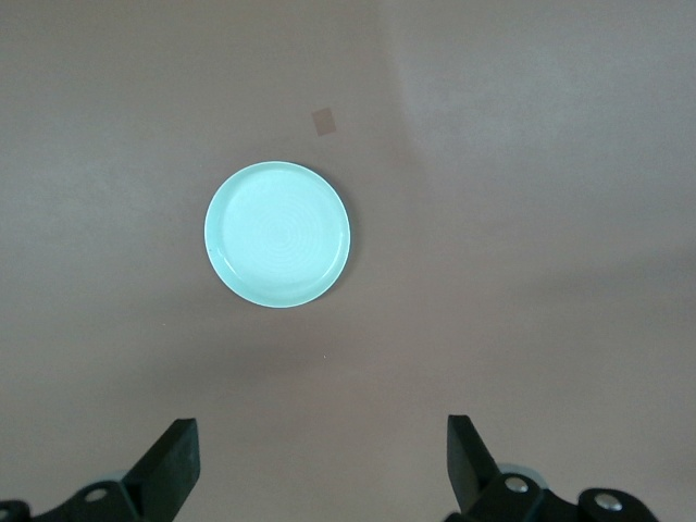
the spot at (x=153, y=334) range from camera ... 22.6 inches
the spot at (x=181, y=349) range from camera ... 22.7 inches
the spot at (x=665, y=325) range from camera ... 21.5 inches
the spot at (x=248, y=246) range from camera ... 21.5 inches
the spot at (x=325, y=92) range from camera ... 20.1 inches
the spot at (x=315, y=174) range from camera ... 20.7 inches
